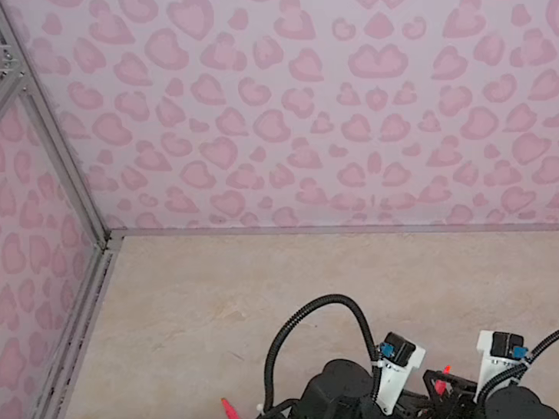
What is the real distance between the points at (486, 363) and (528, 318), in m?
0.43
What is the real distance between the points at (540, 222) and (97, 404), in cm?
96.4
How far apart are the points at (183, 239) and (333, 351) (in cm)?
43.0
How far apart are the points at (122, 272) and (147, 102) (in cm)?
35.5
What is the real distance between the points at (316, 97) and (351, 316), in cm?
53.6
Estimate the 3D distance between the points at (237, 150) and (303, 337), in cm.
38.4
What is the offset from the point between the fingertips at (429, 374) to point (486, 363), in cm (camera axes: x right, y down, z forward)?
5.6, -2.9, -8.9
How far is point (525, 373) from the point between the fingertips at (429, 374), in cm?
14.8
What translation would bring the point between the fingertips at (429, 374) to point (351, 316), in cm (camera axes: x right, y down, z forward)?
-10.9, -8.9, -13.7
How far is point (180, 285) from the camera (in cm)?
115.5
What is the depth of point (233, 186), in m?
1.18
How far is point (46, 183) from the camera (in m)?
1.08
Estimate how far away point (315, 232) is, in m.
1.25
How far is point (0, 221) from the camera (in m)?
0.94
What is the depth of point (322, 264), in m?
1.18
